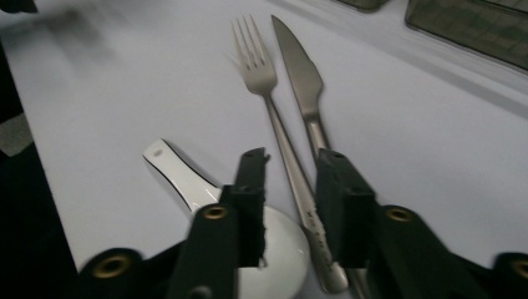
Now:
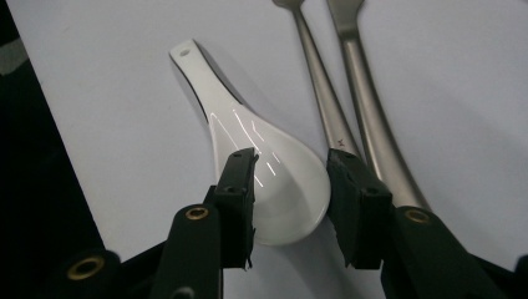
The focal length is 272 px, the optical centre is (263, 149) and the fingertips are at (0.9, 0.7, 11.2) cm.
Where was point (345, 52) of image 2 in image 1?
[309, 133]
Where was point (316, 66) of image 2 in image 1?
[286, 146]
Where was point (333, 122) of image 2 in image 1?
[302, 195]
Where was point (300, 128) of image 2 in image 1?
[275, 201]
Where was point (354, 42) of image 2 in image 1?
[316, 124]
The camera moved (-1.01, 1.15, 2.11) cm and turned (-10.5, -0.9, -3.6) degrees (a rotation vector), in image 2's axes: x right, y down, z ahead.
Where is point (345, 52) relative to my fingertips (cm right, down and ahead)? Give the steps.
In image 1: (309, 133)
Lens distortion: small
With the camera's turn undone = (309, 133) rotated by (10.5, 0.9, 3.6) degrees = (317, 85)
Parallax in y = 85 - 52 = 33 px
Pixels from centre = 85 - 149 = -64 px
Depth = (focal length × move down - pixels from centre × move ahead) / parallax = (272 × 1.15 - (-64) × 2.11) / 33 = (312.8 - (-135.04)) / 33 = 447.84 / 33 = 13.6 cm
Right of the camera = (x - centre x) × depth / focal length = (345 - 263) × 13.6 / 272 = 4.1 cm
Down from the camera = (y - centre y) × depth / focal length = (52 - 149) × 13.6 / 272 = -4.9 cm
Offset = (right, down, depth) - fingertips = (4.1, -4.9, 13.6) - (0.9, 0.7, 11.2) = (3.2, -5.6, 2.4) cm
Would closing now pinch that exact spot? no
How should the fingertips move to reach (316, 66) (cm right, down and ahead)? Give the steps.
In image 1: (286, 146)
Lens distortion: small
With the camera's turn undone = (286, 146) rotated by (10.5, 0.9, 3.6) degrees = (293, 97)
Parallax in y = 97 - 66 = 31 px
Pixels from centre = 97 - 149 = -52 px
Depth = (focal length × move down - pixels from centre × move ahead) / parallax = (272 × 1.15 - (-52) × 2.11) / 31 = (312.8 - (-109.72)) / 31 = 422.52 / 31 = 13.6 cm
Right of the camera = (x - centre x) × depth / focal length = (316 - 263) × 13.6 / 272 = 2.6 cm
Down from the camera = (y - centre y) × depth / focal length = (66 - 149) × 13.6 / 272 = -4.1 cm
Offset = (right, down, depth) - fingertips = (2.6, -4.1, 13.6) - (0.9, 0.7, 11.2) = (1.7, -4.8, 2.4) cm
Would closing now pinch that exact spot? no
